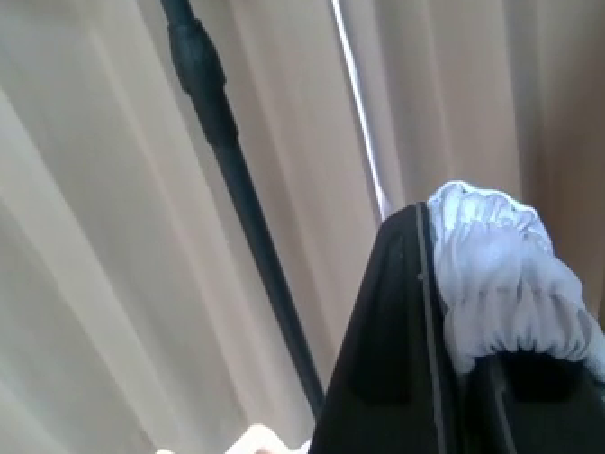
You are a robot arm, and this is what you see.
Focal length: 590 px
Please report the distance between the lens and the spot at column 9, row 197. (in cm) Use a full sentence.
In camera coordinates, the spot at column 9, row 197 has a depth of 76.4cm.
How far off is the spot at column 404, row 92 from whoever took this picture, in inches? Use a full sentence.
The camera sees the spot at column 404, row 92 at a depth of 27.3in.
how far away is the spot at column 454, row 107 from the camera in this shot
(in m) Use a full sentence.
The spot at column 454, row 107 appears at a camera distance of 0.705m.
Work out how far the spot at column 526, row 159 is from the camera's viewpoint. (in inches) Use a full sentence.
Looking through the camera, the spot at column 526, row 159 is about 29.8in away.
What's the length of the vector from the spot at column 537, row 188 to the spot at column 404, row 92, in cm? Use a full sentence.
The distance from the spot at column 537, row 188 to the spot at column 404, row 92 is 25.2cm.
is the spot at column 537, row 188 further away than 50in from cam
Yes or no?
No.
